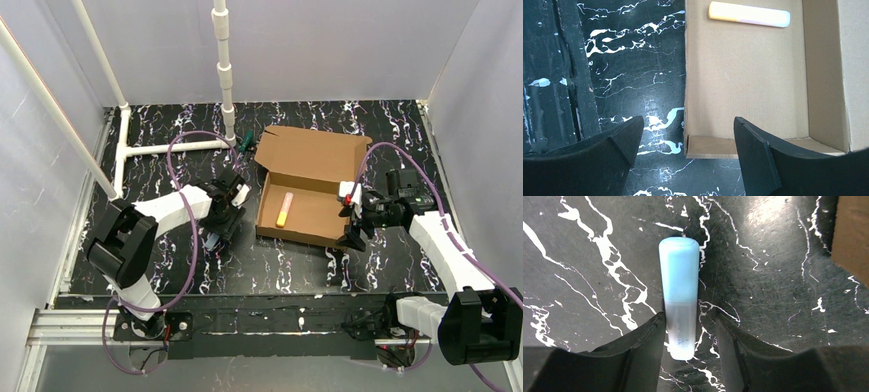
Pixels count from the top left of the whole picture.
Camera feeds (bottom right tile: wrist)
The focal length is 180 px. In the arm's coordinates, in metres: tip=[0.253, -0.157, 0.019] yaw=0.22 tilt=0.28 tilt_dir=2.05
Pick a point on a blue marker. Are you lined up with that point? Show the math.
Blue marker: at (680, 277)
Spot straight below the gripper: (690, 316)
Offset right in the image ≈ -0.004 m
Offset up in the image ≈ 0.044 m
Image right, in the arm's axes = (cos(yaw), sin(yaw)) = (cos(0.22), sin(0.22)) = (0.976, 0.218)
Image up, in the arm's axes = (-sin(yaw), cos(yaw)) = (-0.218, 0.976)
Move = offset right × image right + offset up × image up = -0.004 × (0.976, 0.218) + 0.044 × (-0.218, 0.976) = (-0.013, 0.042) m
Target = tip + move = (0.253, -0.157) + (-0.013, 0.042) = (0.240, -0.115) m
Length of the move = √((-0.013)² + 0.042²) = 0.044 m
Lined up (within 0.02 m)? 0.044 ≥ 0.02, so no
